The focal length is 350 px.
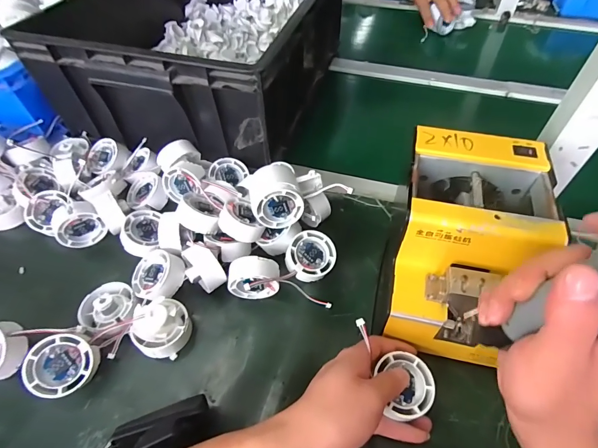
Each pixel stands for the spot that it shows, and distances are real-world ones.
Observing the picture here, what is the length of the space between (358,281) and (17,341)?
1.139 feet

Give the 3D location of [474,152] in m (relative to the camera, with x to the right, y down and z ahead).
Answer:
(0.166, -0.067, 0.321)

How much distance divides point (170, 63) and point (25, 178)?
0.246 meters

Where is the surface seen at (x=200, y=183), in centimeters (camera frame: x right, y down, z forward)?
(-12.4, -5.1, 45.1)

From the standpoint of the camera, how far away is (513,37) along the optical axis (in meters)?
0.959

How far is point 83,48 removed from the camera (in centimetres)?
43.1

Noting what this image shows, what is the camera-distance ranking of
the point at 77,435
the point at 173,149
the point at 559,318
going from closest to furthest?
the point at 559,318 → the point at 77,435 → the point at 173,149

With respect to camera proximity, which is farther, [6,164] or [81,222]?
[6,164]

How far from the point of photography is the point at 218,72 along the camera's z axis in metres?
0.402

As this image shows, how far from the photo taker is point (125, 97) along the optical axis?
0.511m

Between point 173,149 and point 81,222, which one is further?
point 173,149

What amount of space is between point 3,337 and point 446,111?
1412mm

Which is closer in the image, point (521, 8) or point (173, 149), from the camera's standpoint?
point (173, 149)

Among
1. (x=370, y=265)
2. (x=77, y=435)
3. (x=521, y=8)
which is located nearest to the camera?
(x=77, y=435)

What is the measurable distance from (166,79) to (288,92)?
170 millimetres

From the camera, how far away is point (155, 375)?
0.357 metres

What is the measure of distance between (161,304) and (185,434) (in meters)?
0.126

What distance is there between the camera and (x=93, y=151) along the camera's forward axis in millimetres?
526

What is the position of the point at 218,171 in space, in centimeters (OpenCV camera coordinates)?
(-10.9, -7.1, 48.2)

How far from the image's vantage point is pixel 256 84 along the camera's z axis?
406 millimetres

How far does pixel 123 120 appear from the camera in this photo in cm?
52.2

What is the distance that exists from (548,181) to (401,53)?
926mm

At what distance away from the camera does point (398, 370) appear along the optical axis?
30.1cm
